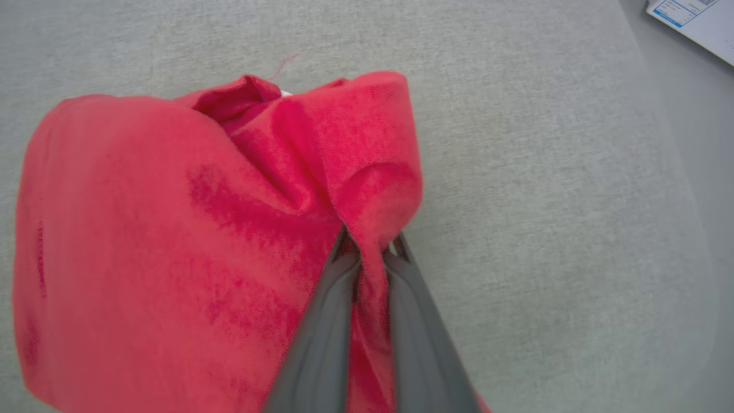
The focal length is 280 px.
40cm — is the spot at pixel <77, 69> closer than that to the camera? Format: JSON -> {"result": true}
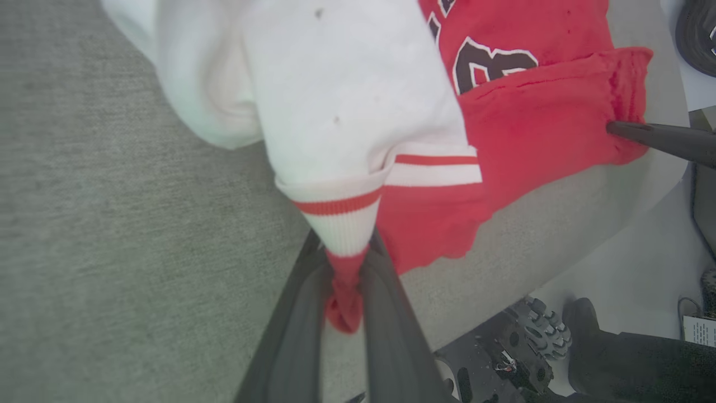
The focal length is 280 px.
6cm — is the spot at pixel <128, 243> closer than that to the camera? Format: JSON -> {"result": false}
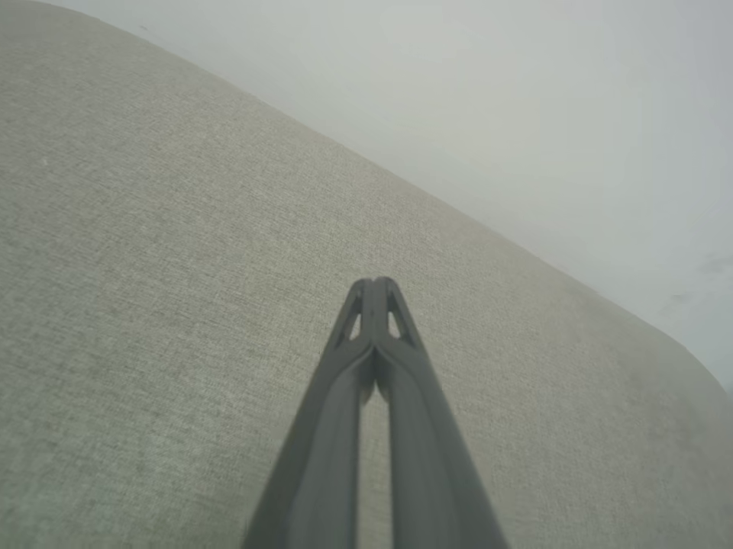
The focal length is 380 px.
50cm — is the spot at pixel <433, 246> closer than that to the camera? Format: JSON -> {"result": true}
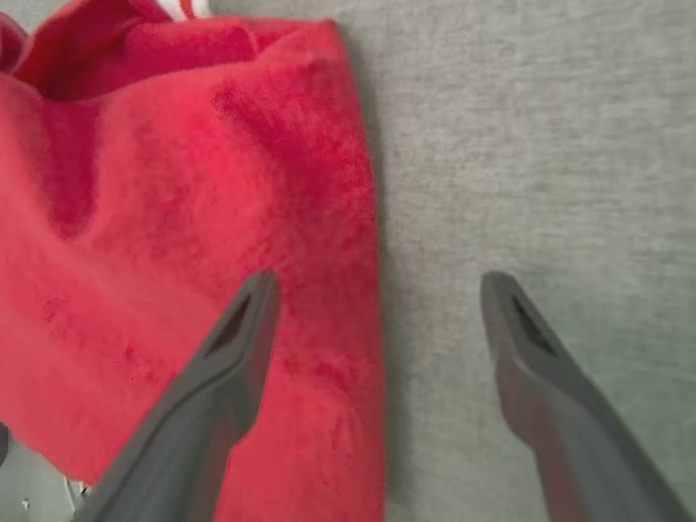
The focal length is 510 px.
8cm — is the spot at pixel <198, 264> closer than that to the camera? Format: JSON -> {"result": false}
